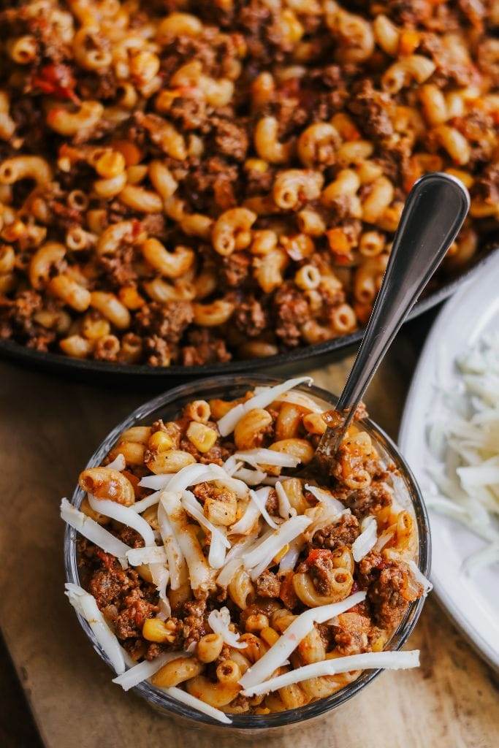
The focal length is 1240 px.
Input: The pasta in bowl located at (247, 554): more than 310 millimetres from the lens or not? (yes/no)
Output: Yes
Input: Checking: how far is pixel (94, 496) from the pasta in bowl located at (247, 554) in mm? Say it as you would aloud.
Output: Fifty-four millimetres
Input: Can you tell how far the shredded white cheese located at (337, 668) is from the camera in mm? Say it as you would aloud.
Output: Three hundred ninety-three millimetres
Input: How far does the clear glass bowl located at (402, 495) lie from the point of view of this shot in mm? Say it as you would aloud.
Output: Four hundred thirty-four millimetres
